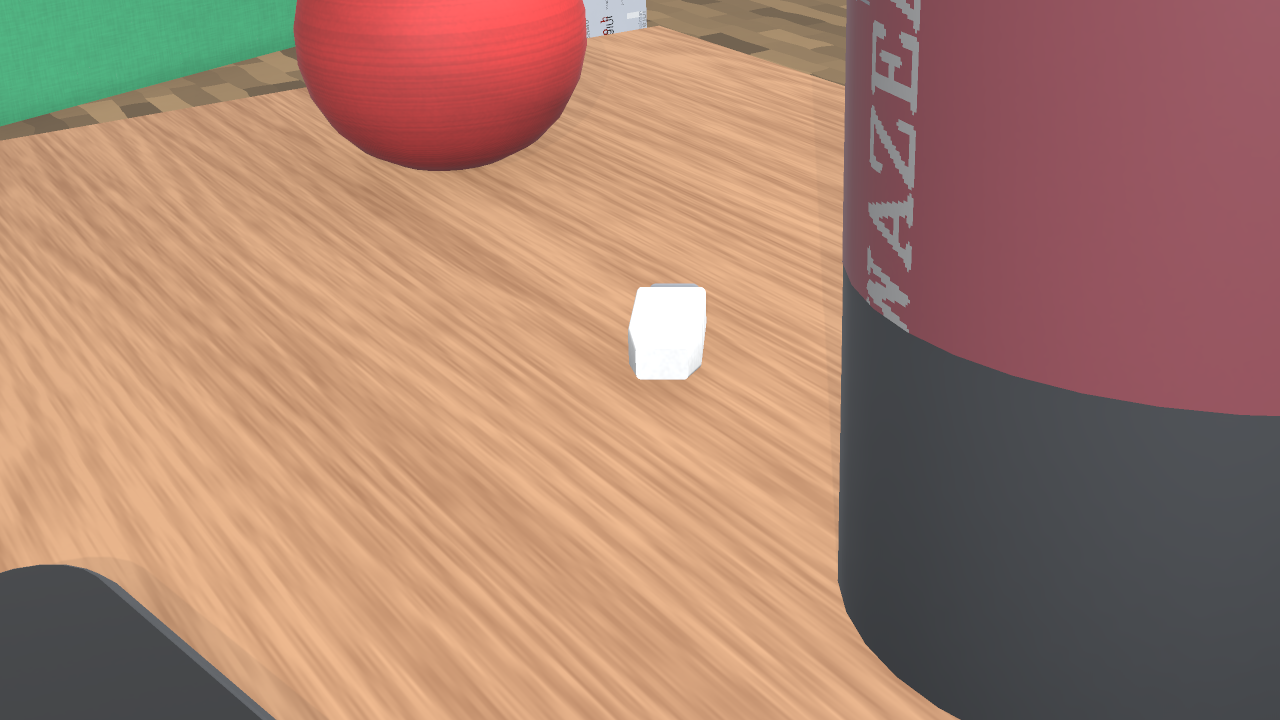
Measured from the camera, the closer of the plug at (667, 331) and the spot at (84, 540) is the spot at (84, 540).
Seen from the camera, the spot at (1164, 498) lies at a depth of 14.4 centimeters.
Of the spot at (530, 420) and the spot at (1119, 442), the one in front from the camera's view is the spot at (1119, 442).
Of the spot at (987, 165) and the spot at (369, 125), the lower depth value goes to the spot at (987, 165).
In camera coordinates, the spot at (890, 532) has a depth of 16.9 centimeters.
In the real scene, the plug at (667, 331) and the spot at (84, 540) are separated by 8.7 centimeters, point to point.
